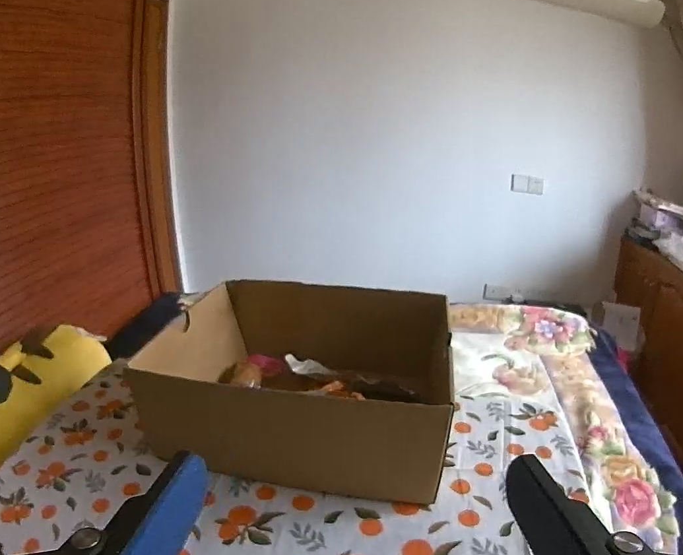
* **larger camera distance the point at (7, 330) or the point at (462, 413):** the point at (7, 330)
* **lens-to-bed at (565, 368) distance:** 100.7 cm
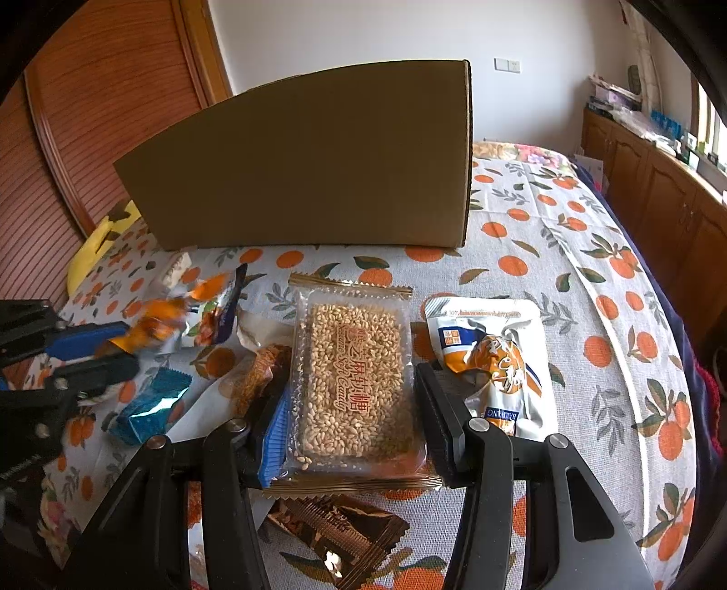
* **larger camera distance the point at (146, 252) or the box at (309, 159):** the point at (146, 252)
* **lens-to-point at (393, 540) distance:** 6.8 cm
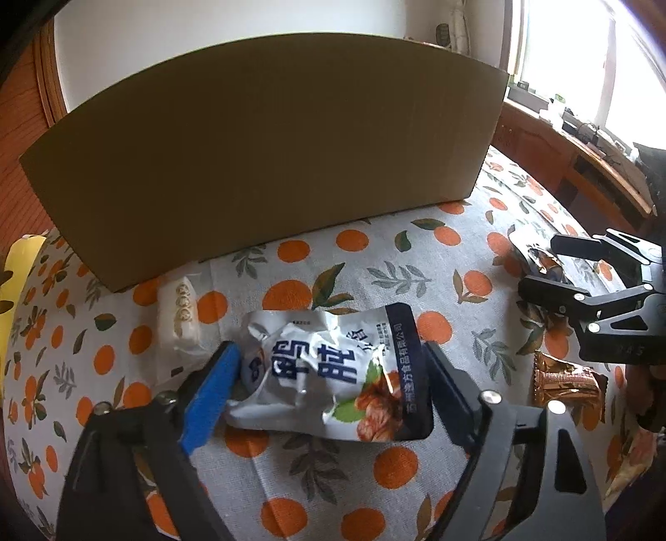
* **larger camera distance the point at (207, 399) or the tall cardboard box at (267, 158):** the tall cardboard box at (267, 158)
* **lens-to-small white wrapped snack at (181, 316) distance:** 11.3 cm
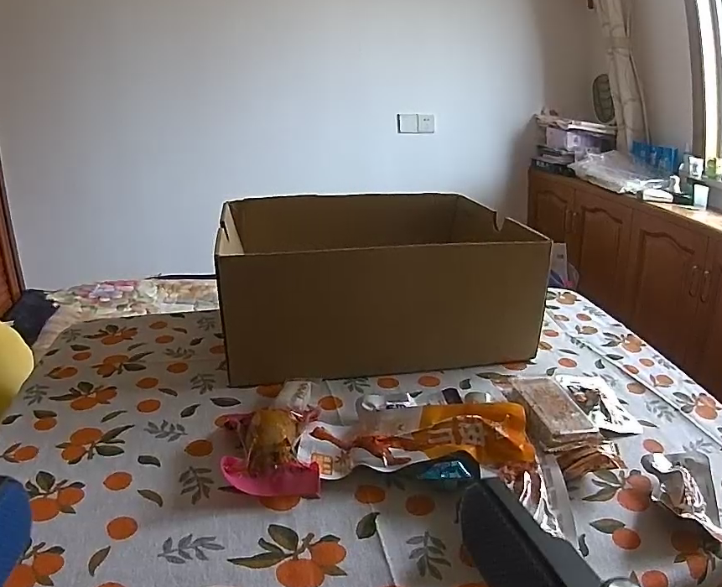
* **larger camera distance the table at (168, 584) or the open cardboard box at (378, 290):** the open cardboard box
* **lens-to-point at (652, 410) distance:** 41.6 cm
